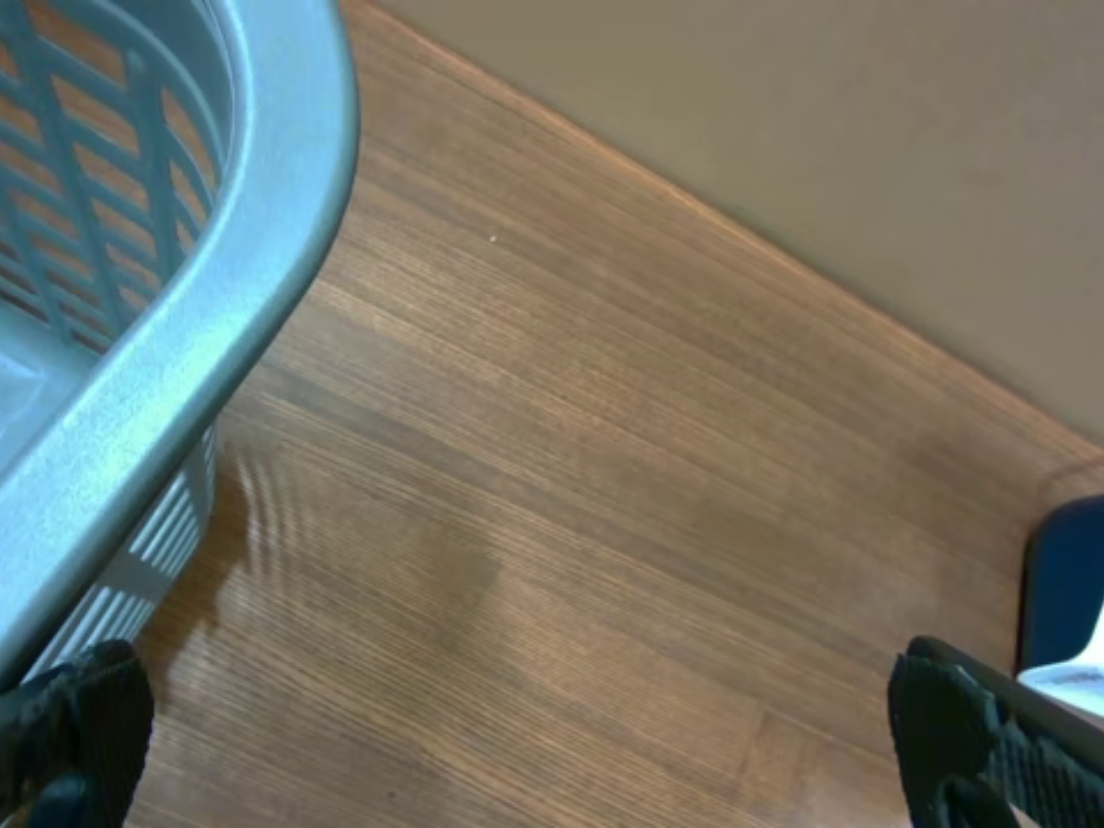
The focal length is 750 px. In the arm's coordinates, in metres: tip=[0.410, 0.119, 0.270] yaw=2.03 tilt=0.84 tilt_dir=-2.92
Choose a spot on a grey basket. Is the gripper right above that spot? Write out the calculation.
Grey basket: at (33, 240)
Going straight down, the gripper lands at: (369, 687)
Gap right in the picture ≈ -0.142 m
Gap up in the picture ≈ 0.151 m
Picture right, in the arm's axes = (cos(yaw), sin(yaw)) = (cos(2.03), sin(2.03)) = (-0.443, 0.896)
Picture up, in the arm's axes = (-sin(yaw), cos(yaw)) = (-0.896, -0.443)
Move = gap right × picture right + gap up × picture up = -0.142 × (-0.443, 0.896) + 0.151 × (-0.896, -0.443) = (-0.072, -0.194) m
Target = tip + move = (0.410, 0.119) + (-0.072, -0.194) = (0.338, -0.075) m
Distance to move = √((-0.072)² + (-0.194)²) = 0.207 m
Lined up (within 0.02 m)? 0.207 ≥ 0.02, so no
